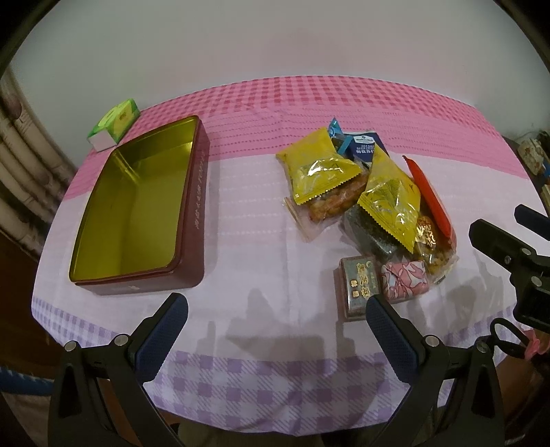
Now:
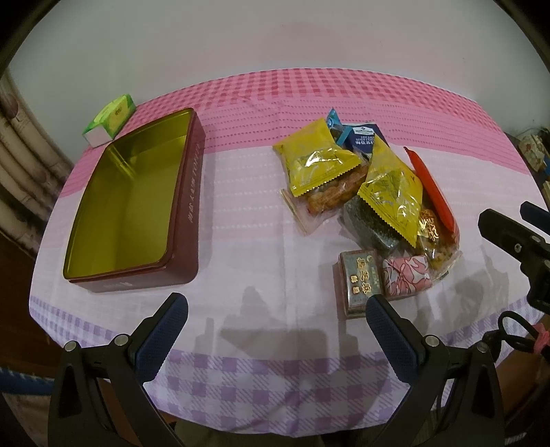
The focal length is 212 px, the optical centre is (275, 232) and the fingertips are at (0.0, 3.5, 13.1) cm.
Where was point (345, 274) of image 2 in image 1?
[345, 279]
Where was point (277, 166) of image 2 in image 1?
[281, 174]
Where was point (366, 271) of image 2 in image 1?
[366, 276]
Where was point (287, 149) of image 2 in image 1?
[290, 158]
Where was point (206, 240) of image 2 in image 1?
[211, 246]
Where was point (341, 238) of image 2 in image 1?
[342, 245]
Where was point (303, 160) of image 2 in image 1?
[305, 168]
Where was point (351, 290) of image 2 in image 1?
[351, 294]
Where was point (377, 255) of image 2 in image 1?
[376, 261]
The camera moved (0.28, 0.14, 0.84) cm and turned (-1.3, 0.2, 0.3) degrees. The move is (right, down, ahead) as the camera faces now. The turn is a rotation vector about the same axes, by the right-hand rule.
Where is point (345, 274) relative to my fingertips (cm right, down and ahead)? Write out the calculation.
Same point in image 1: (345, 279)
Lens distortion: small
Without the rotation = (345, 279) rotated by (1.3, -0.2, -0.3) degrees = (344, 274)
Disparity in x = 344 - 345 = -1 px, too small to triangulate
Estimated depth: about 15.1 cm
Right of the camera: about 5.3 cm
Down from the camera: about 3.2 cm
From the fingertips = (right, down, depth) - fingertips = (5.3, 3.2, 15.1) - (0.0, 3.5, 13.1) = (5.3, -0.3, 2.0) cm
If I closed now, would that point be between the fingertips? no
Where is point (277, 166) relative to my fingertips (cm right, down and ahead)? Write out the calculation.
Same point in image 1: (281, 174)
Lens distortion: small
Without the rotation = (281, 174) rotated by (1.3, -0.2, -0.3) degrees = (280, 169)
Disparity in x = 280 - 277 = 3 px, too small to triangulate
Estimated depth: about 23.6 cm
Right of the camera: about 0.3 cm
Down from the camera: about -7.6 cm
From the fingertips = (right, down, depth) - fingertips = (0.3, -7.6, 23.6) - (0.0, 3.5, 13.1) = (0.3, -11.1, 10.5) cm
If I closed now, would that point be between the fingertips? no
